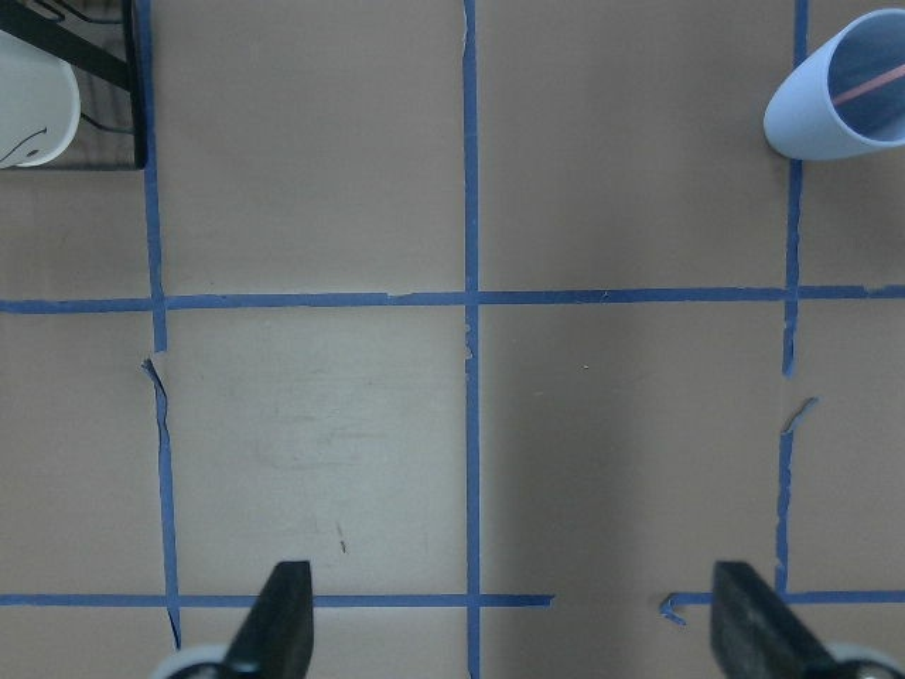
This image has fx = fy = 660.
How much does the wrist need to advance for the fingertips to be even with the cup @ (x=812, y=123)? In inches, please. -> Around 10.7 in to go.
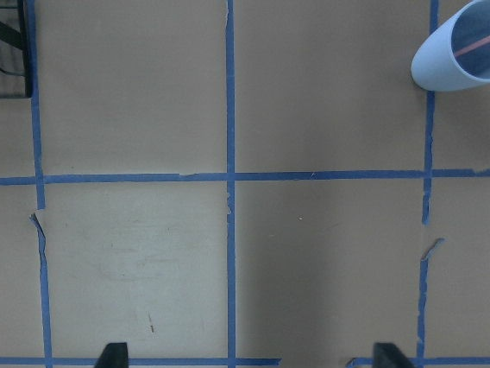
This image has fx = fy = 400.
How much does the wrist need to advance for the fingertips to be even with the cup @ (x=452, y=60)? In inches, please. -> Around 9.5 in to go.
